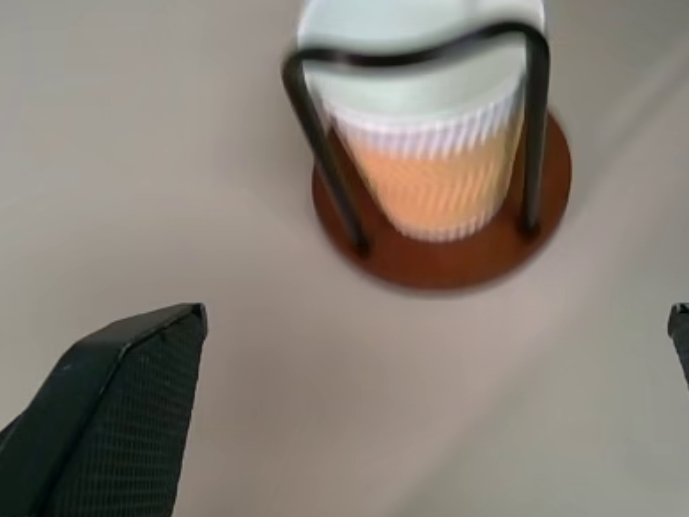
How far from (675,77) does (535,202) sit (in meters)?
0.102

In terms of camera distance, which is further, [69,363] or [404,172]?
[404,172]

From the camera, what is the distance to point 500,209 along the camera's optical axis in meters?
0.266

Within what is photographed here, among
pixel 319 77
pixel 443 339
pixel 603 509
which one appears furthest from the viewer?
pixel 443 339

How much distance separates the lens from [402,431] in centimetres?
25.0

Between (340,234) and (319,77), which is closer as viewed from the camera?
(319,77)

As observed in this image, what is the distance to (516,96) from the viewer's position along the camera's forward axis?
19.9cm

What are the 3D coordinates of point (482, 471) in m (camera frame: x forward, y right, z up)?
(0.239, 0.048, -0.075)

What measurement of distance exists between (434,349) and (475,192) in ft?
0.208

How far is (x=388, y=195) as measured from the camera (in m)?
0.240

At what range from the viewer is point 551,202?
0.264m

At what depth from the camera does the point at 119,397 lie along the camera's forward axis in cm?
7.3

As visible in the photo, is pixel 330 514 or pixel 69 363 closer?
pixel 69 363

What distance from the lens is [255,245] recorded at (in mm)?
292

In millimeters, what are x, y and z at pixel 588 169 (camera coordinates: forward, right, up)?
(275, 98, 35)

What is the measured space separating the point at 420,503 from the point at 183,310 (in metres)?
0.170

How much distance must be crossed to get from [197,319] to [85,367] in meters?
0.027

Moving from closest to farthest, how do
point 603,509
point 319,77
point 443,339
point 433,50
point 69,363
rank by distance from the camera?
1. point 69,363
2. point 433,50
3. point 319,77
4. point 603,509
5. point 443,339

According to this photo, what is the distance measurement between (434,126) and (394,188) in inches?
1.64

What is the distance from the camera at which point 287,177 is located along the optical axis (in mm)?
303

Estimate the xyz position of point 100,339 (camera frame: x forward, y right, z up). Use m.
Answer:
(0.081, -0.028, -0.009)

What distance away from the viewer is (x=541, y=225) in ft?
0.853
